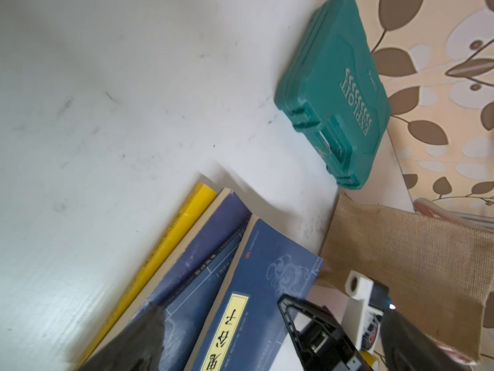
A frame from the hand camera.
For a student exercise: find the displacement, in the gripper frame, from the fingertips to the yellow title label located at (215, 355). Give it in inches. The fingertips need to go 2.4 inches left, 6.3 inches down and 2.9 inches forward.
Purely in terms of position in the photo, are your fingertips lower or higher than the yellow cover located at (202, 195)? In the photo, the fingertips appear lower than the yellow cover located at (202, 195).
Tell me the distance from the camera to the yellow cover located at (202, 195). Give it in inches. Estimated at 9.5 inches.
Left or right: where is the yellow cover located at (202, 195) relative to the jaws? I'd say left.
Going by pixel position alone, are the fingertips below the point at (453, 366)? No.
